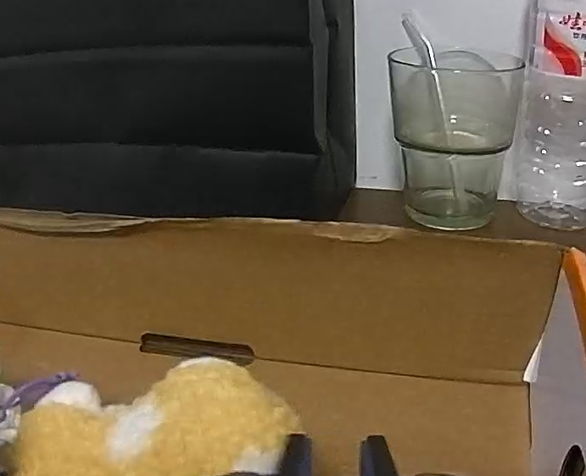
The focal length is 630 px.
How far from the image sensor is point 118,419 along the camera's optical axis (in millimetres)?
180

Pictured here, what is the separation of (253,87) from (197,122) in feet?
0.143

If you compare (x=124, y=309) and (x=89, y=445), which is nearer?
(x=89, y=445)

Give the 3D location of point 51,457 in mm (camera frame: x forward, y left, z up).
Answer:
(171, 73, -64)

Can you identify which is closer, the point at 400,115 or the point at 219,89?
the point at 219,89

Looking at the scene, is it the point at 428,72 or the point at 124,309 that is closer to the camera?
the point at 124,309

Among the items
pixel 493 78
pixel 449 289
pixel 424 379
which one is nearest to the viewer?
pixel 449 289

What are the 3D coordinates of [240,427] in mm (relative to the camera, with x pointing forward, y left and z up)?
(163, 14, -50)

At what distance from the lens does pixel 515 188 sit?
411 mm

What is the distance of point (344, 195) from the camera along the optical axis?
1.412 feet

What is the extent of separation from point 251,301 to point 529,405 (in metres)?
0.130

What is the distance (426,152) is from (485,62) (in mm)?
90

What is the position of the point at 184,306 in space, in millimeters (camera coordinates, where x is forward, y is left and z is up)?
(292, 51, -31)

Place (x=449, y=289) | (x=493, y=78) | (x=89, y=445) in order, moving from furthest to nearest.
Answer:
(x=493, y=78)
(x=449, y=289)
(x=89, y=445)

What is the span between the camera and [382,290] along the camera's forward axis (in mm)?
260

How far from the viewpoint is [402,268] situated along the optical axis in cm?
25.2

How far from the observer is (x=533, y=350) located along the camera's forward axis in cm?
25.3

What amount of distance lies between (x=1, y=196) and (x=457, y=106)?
0.327 m

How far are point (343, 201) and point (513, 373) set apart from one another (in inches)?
7.59

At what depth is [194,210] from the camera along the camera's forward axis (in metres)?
0.397

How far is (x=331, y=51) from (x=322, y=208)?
95 mm

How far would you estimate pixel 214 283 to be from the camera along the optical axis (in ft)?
0.922

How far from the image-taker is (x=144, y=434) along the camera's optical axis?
0.166m
